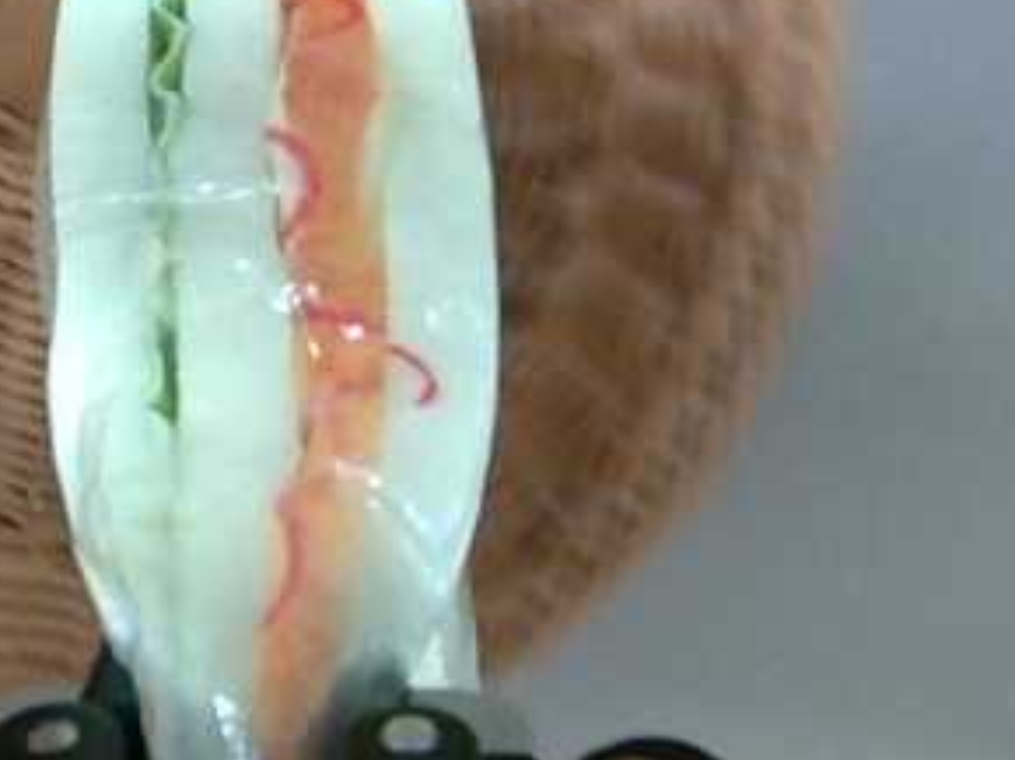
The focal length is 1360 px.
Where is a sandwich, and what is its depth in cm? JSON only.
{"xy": [267, 387], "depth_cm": 13.3}
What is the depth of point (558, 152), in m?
0.276
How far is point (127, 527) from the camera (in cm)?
12.8
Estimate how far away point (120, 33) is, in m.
0.154
